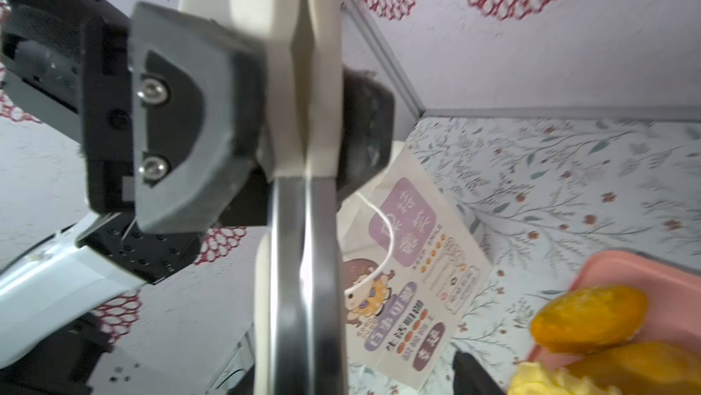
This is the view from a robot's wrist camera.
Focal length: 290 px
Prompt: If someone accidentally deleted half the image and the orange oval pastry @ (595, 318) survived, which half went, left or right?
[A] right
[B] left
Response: B

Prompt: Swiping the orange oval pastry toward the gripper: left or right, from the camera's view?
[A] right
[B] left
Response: B

